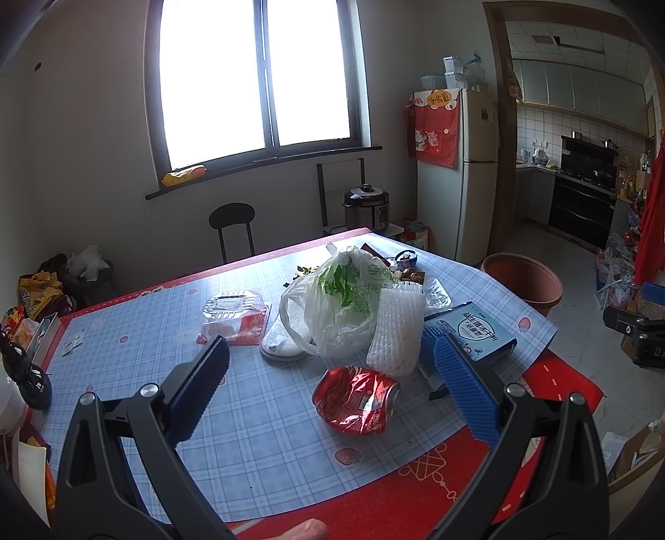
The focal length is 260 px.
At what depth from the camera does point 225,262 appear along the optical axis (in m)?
1.238

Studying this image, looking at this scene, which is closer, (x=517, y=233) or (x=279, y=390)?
(x=279, y=390)

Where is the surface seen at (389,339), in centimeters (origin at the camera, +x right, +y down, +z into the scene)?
(7.1, 9.1, 31.0)

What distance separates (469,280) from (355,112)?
1660 millimetres

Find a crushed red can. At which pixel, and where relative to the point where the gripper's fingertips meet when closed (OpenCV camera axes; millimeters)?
[358, 400], offset (30, 123, 143)

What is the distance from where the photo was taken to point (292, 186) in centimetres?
149.3

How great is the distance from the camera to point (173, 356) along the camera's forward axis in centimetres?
38.6

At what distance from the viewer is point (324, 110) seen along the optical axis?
1554 millimetres

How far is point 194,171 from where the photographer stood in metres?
1.122

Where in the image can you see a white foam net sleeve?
(399, 328)

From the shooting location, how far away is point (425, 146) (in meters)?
1.635

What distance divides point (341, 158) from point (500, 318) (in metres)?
1.472

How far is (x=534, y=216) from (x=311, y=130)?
2.996 meters

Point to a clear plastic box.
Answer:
(233, 314)

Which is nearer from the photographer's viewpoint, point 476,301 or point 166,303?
point 476,301

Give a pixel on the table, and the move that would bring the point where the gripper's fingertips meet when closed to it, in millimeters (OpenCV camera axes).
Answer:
(258,416), offset (-100, 165, 161)

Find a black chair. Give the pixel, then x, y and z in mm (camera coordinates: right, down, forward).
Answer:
(232,214), at (-490, -259, 1168)

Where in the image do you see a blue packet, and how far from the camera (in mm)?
(472,332), 338 mm

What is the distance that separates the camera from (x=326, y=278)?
40.5 centimetres

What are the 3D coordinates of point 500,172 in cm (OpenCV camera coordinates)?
(136.6, -77.5, 166.3)

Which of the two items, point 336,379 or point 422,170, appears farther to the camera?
point 422,170

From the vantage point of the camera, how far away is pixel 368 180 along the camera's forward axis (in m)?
1.775

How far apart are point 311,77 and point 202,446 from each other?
1.907 m
